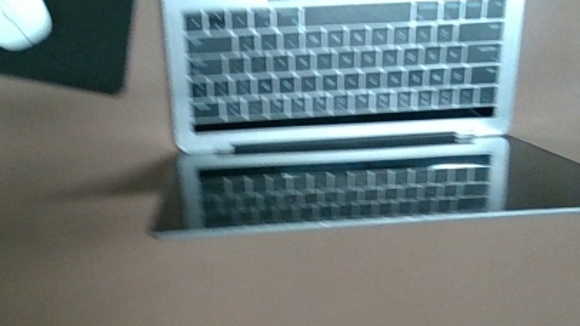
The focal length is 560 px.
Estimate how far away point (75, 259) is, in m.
0.530
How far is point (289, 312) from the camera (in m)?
0.564
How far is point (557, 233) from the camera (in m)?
0.548
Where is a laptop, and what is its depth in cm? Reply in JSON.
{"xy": [342, 15], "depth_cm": 46.0}
